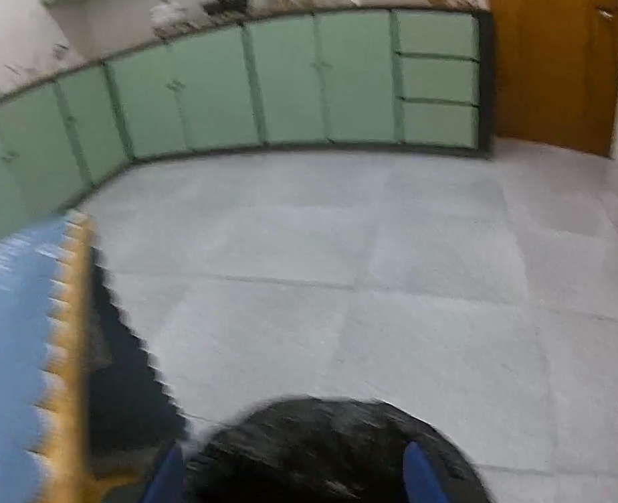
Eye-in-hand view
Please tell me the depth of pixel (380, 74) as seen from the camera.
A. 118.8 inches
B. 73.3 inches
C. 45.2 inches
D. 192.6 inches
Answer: B.
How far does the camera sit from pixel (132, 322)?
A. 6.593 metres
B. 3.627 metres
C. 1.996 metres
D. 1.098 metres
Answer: D.
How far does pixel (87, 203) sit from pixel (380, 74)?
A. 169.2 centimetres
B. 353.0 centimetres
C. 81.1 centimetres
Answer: A.
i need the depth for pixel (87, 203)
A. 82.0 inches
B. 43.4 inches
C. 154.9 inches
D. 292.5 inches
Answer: A.
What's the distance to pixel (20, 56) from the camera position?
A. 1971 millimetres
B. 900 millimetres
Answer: A.
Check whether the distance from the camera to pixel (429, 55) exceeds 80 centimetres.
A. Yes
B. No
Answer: A.
